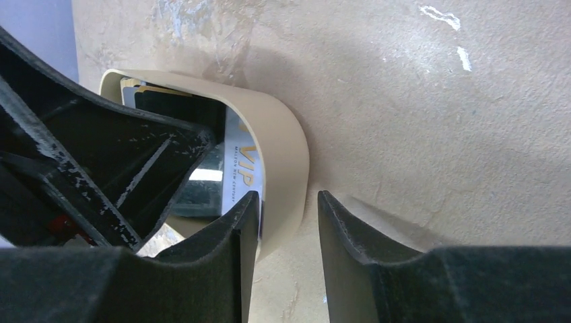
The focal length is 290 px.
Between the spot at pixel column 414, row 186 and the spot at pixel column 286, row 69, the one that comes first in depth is the spot at pixel column 414, row 186.
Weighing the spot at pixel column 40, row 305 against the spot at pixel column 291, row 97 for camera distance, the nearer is the spot at pixel column 40, row 305.
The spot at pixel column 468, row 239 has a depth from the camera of 12.3 centimeters.
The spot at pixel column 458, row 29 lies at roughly 10.9 centimeters from the camera.
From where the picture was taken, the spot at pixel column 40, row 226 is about 10.9 centimeters away.
